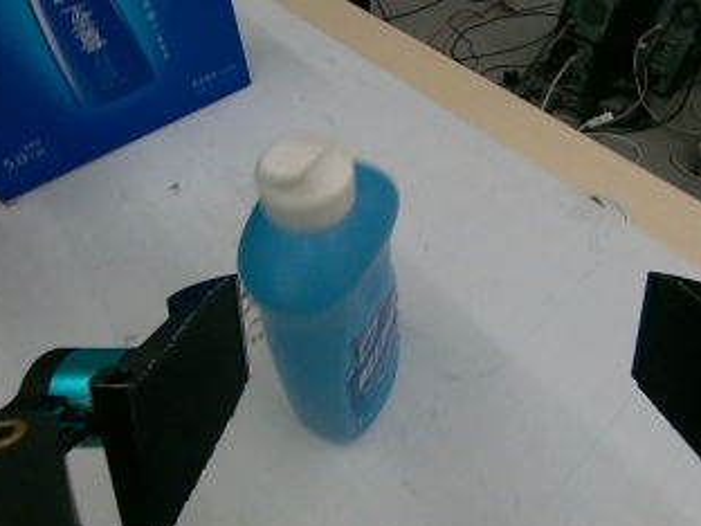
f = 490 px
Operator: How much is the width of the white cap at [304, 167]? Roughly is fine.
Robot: 34 millimeters
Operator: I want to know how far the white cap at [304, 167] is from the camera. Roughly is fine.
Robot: 172 millimeters
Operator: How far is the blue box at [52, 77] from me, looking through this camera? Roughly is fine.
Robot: 375 millimeters
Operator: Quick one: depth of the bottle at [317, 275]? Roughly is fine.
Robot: 182 millimeters
